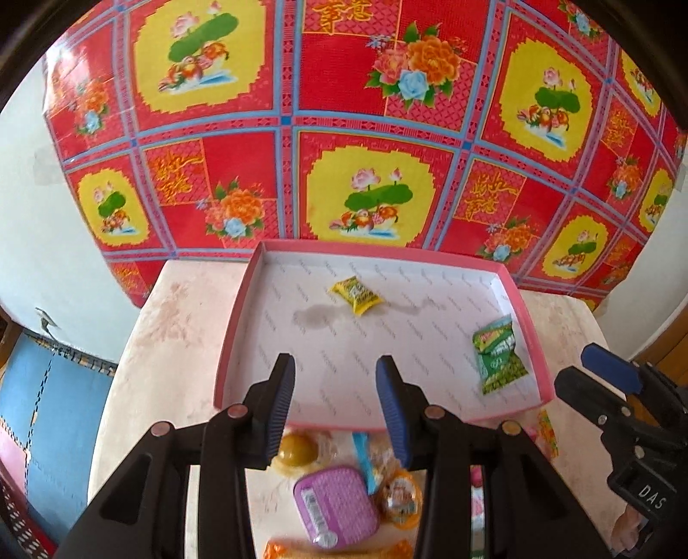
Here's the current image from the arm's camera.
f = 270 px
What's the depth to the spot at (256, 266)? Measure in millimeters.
253 millimeters.
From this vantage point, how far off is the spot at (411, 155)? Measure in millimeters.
185 millimeters.
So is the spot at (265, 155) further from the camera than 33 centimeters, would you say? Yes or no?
No.
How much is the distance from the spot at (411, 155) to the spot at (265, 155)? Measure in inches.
4.7 inches.
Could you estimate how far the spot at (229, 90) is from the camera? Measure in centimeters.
14.0 centimeters.
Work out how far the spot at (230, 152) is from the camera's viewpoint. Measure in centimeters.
18.5 centimeters.
